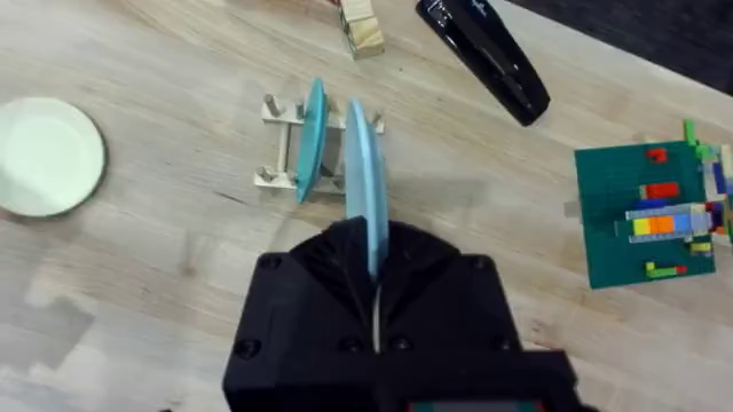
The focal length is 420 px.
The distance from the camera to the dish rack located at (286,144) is 43 cm.
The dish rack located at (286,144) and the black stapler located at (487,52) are 23 cm apart.
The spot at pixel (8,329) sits 40 cm from the camera.
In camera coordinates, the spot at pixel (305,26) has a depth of 45 cm.
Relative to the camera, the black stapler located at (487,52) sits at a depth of 44 cm.
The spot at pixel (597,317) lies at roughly 48 cm from the camera.
